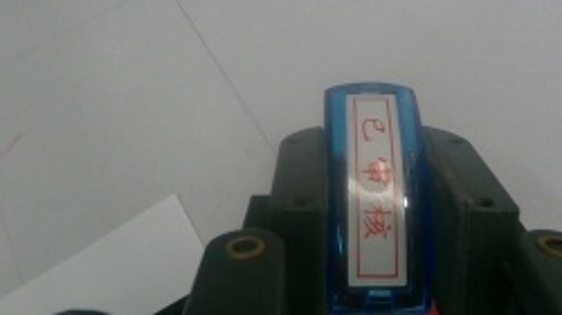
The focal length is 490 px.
Question: What would a ruler say the red-lettered white label located at (376, 183) is, lengthwise (centimeters)?
Answer: ~3.5 cm

